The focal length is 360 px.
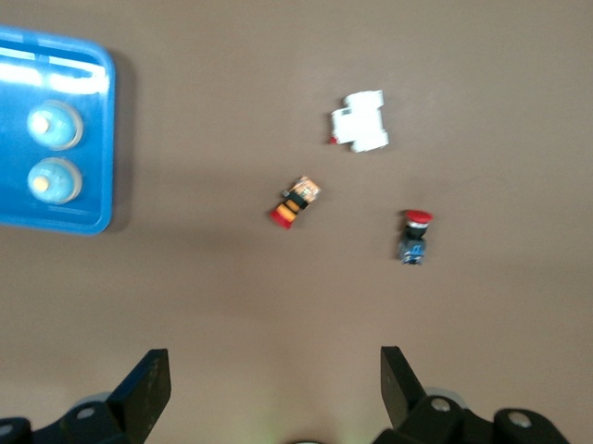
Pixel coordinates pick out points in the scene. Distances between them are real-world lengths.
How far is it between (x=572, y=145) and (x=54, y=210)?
78.4 centimetres

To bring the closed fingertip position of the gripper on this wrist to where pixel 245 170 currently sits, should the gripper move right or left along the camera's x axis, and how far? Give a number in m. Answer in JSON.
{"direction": "left", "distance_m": 0.069}

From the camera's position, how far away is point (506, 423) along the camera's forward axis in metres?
0.095

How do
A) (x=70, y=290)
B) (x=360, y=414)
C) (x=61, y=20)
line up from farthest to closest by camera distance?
(x=360, y=414)
(x=70, y=290)
(x=61, y=20)

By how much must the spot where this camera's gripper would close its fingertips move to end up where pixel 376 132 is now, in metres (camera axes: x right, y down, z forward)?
(0.117, -0.183, 0.324)

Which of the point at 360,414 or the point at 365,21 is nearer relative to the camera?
the point at 365,21

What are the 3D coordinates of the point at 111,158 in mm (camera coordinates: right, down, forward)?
(-260, -90, 496)

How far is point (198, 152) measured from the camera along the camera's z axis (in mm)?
525

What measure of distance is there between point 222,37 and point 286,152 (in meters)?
0.177

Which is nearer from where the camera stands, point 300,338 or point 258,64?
point 258,64

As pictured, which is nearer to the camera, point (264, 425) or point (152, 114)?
point (152, 114)

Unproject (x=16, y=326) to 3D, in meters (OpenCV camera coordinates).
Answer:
(-0.472, 0.172, 0.594)

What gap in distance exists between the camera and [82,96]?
0.501 meters

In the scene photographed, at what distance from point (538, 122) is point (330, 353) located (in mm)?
485

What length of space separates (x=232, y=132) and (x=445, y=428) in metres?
0.483

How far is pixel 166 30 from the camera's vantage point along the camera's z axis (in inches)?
19.03

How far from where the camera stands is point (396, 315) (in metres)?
0.596

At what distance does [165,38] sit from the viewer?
0.486m

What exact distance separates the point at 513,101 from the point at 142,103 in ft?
1.746

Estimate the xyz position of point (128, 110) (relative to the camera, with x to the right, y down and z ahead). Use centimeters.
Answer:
(-24.4, -16.2, 50.9)

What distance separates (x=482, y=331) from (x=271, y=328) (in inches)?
14.06

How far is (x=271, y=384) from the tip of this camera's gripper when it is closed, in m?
0.516

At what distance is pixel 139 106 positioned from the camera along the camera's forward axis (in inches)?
20.00

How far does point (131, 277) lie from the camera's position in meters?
0.574

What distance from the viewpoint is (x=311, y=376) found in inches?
24.56

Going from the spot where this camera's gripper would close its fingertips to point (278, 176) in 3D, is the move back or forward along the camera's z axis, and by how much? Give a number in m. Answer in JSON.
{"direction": "forward", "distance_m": 0.372}

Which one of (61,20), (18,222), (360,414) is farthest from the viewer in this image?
(360,414)
